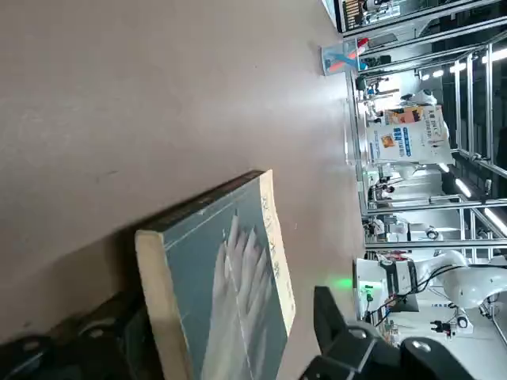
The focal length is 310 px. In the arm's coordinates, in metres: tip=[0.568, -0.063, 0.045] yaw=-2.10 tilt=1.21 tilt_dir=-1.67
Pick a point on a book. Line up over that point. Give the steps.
Book: at (214, 269)
Going straight down, the gripper lands at: (214, 293)
Gap right in the picture ≈ 0.000 m
Gap up in the picture ≈ 0.013 m
Picture right, in the arm's axes = (cos(yaw), sin(yaw)) = (cos(-2.10), sin(-2.10)) = (-0.505, -0.863)
Picture up, in the arm's axes = (-sin(yaw), cos(yaw)) = (0.863, -0.505)
Move = gap right × picture right + gap up × picture up = 0.000 × (-0.505, -0.863) + 0.013 × (0.863, -0.505) = (0.011, -0.007) m
Target = tip + move = (0.568, -0.063) + (0.011, -0.007) = (0.579, -0.070) m
Length of the move = √(0.011² + (-0.007)²) = 0.013 m
Lined up to begin with (within 0.02 m)? 0.013 < 0.02, so yes
